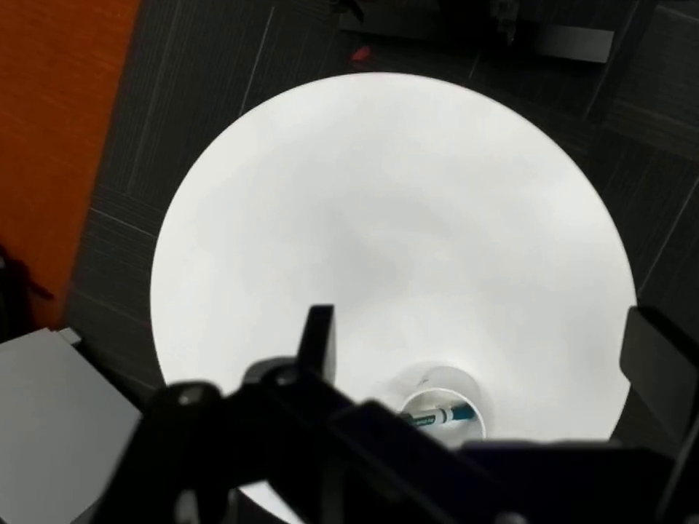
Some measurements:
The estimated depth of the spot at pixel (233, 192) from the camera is 66.0 centimeters.
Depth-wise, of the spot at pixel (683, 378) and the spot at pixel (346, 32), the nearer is the spot at pixel (683, 378).
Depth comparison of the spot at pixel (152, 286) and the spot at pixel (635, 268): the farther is the spot at pixel (635, 268).
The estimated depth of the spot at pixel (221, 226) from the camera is 67.0 centimeters.
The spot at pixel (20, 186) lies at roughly 161.7 centimeters from the camera.
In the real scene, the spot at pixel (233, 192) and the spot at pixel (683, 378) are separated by 59.0 centimeters, point to point.
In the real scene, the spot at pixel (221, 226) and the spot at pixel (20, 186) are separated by 125.4 centimeters, point to point.
